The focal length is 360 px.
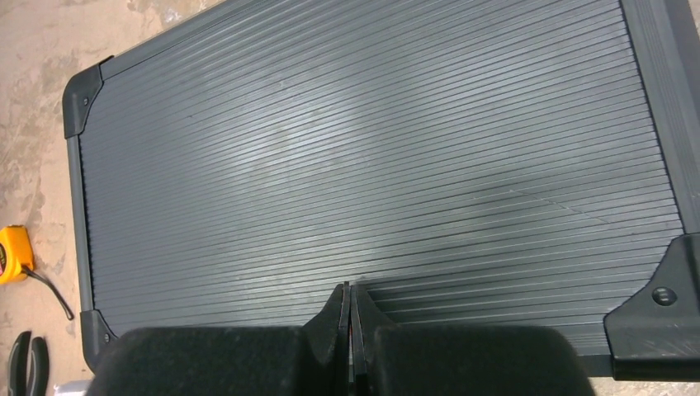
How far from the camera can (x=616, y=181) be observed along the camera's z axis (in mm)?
120

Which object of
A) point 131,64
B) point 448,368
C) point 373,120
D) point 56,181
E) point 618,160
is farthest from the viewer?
point 56,181

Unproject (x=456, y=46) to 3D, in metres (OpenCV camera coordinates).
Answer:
(0.040, -0.062, 0.142)

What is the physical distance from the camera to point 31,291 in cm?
40.8

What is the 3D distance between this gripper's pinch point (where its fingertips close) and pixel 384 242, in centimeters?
2.4

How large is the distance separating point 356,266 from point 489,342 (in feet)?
0.404

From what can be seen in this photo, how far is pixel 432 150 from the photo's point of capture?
5.69 inches

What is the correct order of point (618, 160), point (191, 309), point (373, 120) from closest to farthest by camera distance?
1. point (618, 160)
2. point (373, 120)
3. point (191, 309)

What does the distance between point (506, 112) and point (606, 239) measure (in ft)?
0.184

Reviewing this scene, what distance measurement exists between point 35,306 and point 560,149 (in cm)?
53.7

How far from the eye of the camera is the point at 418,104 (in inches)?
5.80

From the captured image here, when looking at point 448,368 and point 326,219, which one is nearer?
point 448,368

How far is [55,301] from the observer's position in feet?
1.282

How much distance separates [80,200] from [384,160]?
0.669ft

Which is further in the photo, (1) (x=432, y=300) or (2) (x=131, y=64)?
(2) (x=131, y=64)

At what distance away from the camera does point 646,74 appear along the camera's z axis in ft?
0.386

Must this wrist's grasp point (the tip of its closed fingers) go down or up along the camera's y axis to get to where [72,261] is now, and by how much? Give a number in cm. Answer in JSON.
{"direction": "down", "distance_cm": 2.8}

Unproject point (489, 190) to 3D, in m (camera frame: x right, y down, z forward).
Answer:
(0.051, -0.005, 0.135)

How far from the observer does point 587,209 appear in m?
0.123

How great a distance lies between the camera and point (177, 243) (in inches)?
7.66

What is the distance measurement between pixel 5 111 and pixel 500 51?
0.583 m

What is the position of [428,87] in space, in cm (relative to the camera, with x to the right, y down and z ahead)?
(3.0, -4.7, 14.6)

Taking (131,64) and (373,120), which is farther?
(131,64)

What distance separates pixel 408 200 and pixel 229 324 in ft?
0.358

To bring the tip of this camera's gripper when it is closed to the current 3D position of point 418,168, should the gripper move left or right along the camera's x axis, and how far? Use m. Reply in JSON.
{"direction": "right", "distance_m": 0.028}

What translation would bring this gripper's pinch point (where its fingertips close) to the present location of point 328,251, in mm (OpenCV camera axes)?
(-10, -14, 14)

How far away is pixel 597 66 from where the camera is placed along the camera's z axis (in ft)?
0.404
